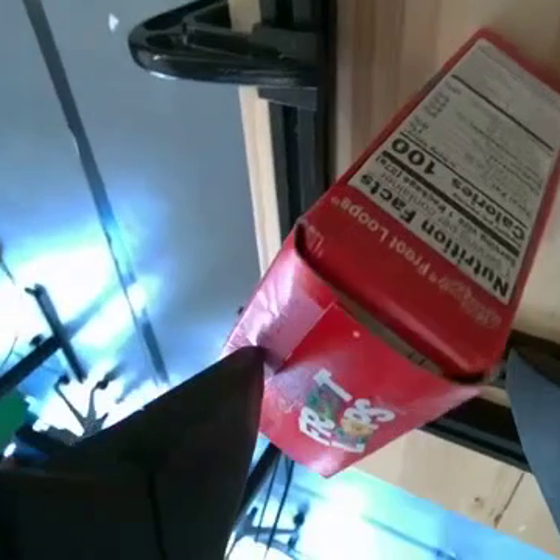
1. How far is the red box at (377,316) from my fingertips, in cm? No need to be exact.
About 3 cm.
